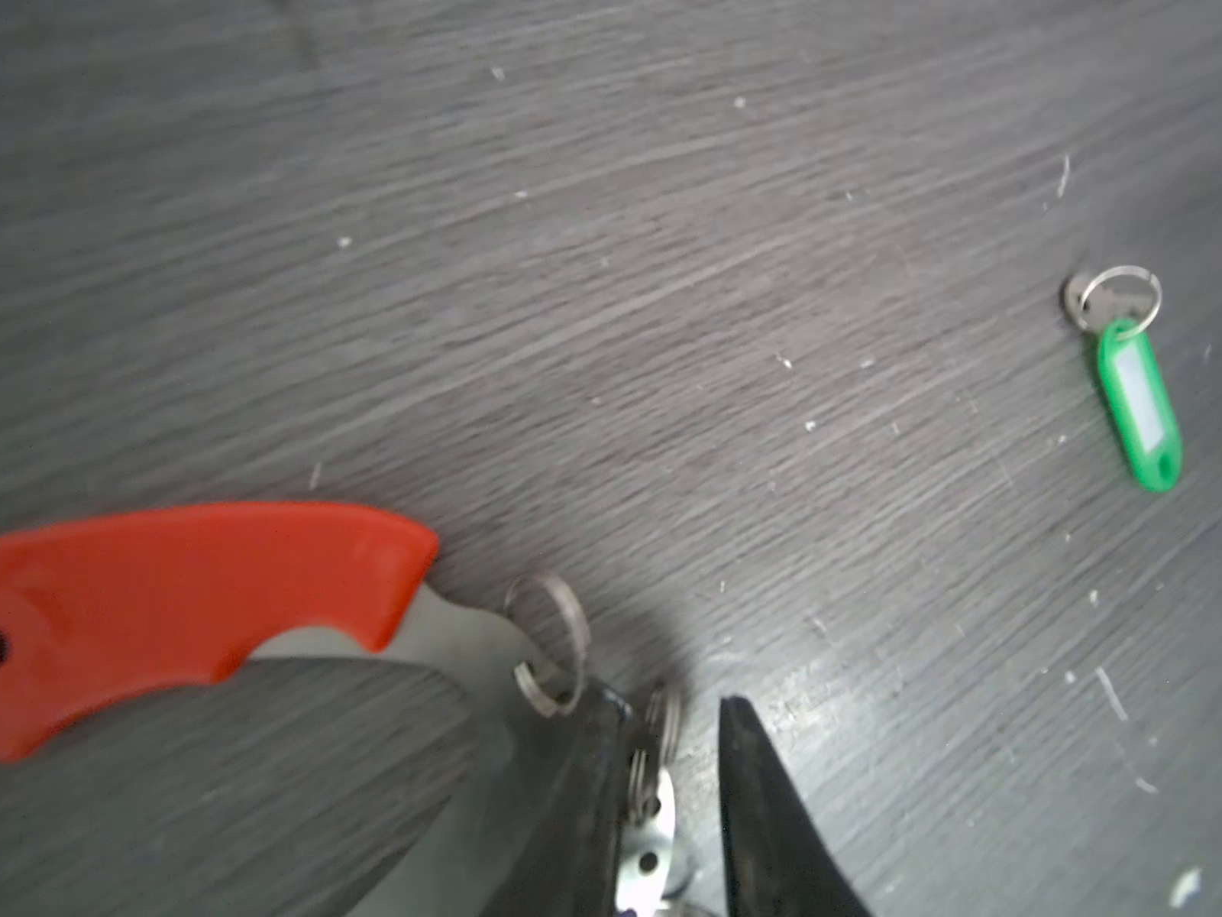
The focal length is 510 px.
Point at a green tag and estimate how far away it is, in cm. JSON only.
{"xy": [1136, 393], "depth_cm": 14.2}
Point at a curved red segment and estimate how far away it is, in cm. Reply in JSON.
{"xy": [77, 616], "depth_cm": 7.6}
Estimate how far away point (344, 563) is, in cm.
8.6
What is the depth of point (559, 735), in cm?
9.6
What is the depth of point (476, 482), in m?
0.095
